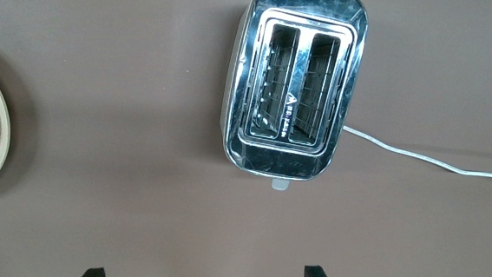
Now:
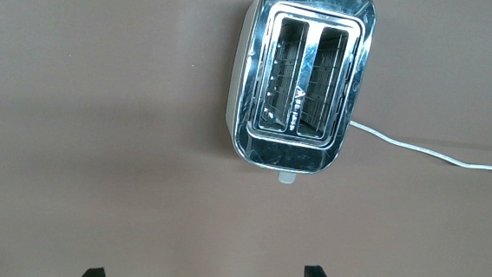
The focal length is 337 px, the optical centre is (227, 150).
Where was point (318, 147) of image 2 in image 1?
[310, 154]
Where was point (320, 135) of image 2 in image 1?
[312, 141]
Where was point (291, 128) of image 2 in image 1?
[283, 135]
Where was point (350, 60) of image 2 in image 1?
[342, 66]
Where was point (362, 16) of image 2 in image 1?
[354, 23]
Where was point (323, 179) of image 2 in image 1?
[316, 185]
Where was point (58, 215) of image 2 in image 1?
[53, 220]
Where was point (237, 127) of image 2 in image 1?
[228, 133]
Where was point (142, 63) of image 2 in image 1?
[137, 69]
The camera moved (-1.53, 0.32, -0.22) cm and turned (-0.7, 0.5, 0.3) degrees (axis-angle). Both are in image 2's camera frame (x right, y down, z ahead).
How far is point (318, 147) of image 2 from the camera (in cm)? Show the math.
Same point in image 1: (310, 154)
Lens distortion: small
Corrected for the turn = (310, 154) rotated by (0.7, -0.5, -0.3) degrees = (307, 149)
Disparity in x = 307 - 318 = -11 px
Pixels from centre = 307 - 227 = 80 px
Depth = (focal length × move right - pixels from centre × move ahead) / disparity = (337 × (-1.53) - 80 × (-0.22)) / (-11) = (-515.61 - (-17.6)) / (-11) = -498.01 / (-11) = 45.3 cm
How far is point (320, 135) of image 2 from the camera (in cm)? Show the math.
Same point in image 1: (312, 141)
Lens distortion: small
Corrected for the turn = (312, 141) rotated by (0.7, -0.5, -0.3) degrees = (309, 136)
Disparity in x = 309 - 320 = -11 px
Pixels from centre = 309 - 227 = 82 px
Depth = (focal length × move right - pixels from centre × move ahead) / disparity = (337 × (-1.53) - 82 × (-0.22)) / (-11) = (-515.61 - (-18.04)) / (-11) = -497.57 / (-11) = 45.2 cm
